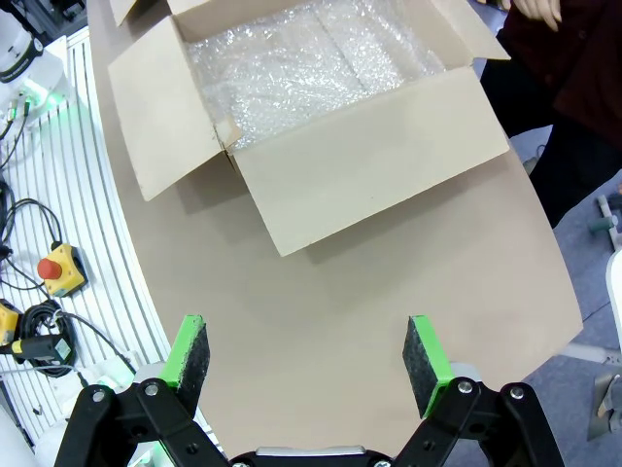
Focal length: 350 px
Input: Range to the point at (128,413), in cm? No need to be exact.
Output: 9 cm, roughly.
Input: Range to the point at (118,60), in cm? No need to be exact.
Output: 42 cm, roughly.
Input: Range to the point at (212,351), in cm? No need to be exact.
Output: 45 cm, roughly.
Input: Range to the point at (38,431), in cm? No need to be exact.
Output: 54 cm, roughly.
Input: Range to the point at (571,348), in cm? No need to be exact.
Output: 67 cm, roughly.
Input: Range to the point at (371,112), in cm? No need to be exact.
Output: 40 cm, roughly.
